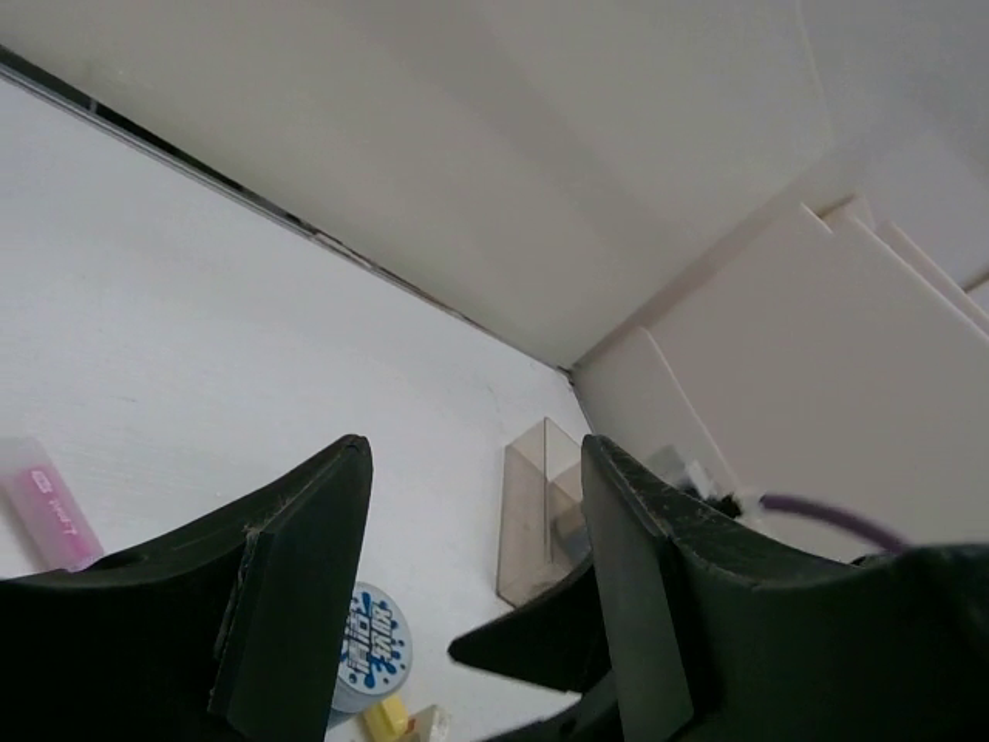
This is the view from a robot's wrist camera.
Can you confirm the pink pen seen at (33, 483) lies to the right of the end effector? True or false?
false
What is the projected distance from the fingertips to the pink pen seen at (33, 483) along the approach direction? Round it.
3 inches
